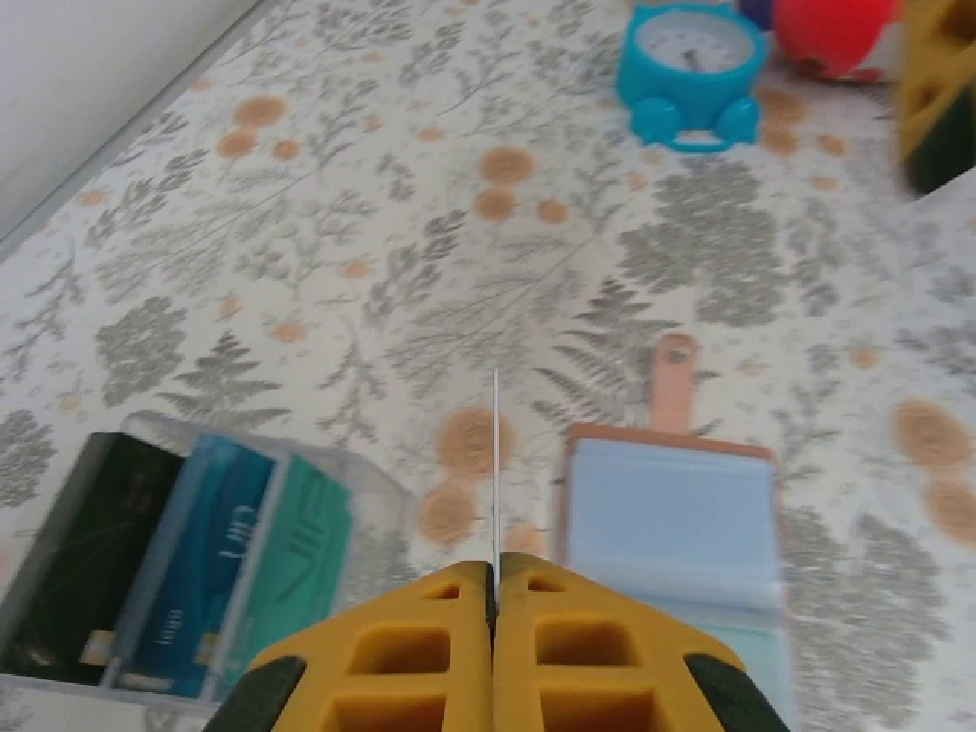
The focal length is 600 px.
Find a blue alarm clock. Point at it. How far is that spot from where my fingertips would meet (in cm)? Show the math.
Where the fingertips would meet: pixel (493, 589), depth ≈ 9.3 cm
Blue alarm clock: pixel (693, 60), depth ≈ 44.9 cm
Ahead = object depth - fingertip depth = 44.9 - 9.3 = 35.6 cm
Right of the fingertips ≈ 15.8 cm
Down from the fingertips ≈ -26.6 cm
Straight-line distance = sqrt(ahead^2 + right^2 + down^2) = sqrt(35.6^2 + 15.8^2 + (-26.6)^2) = 47.2 cm
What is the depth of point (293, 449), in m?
0.251
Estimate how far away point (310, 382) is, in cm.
33.3
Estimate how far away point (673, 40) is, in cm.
45.7
